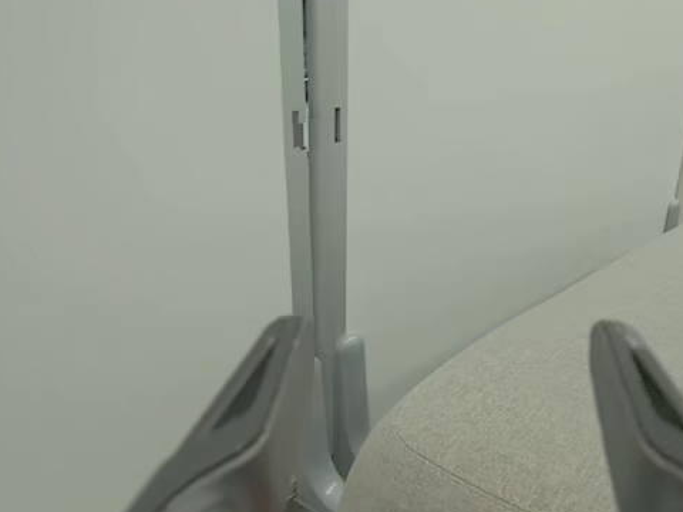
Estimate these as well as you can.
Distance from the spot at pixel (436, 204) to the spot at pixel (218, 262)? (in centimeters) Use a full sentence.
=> Between the spot at pixel (218, 262) and the spot at pixel (436, 204), the distance is 31.3 cm.
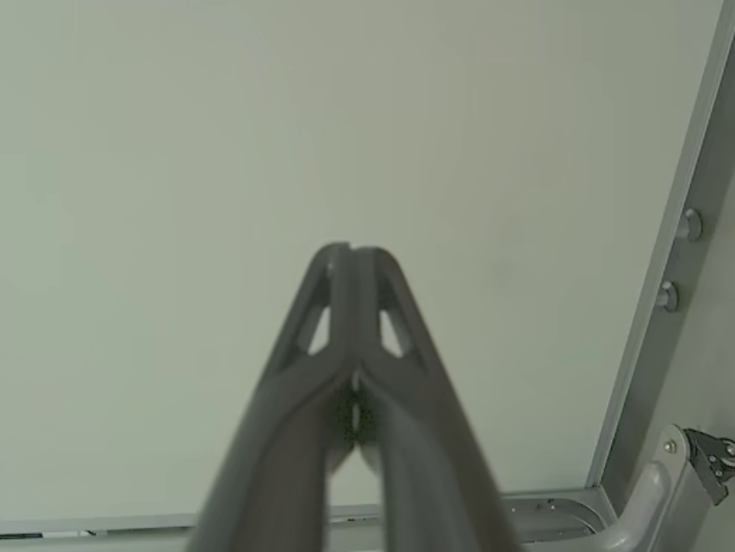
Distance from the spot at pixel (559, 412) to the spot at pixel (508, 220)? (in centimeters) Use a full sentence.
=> Between the spot at pixel (508, 220) and the spot at pixel (559, 412), the distance is 29.4 cm.
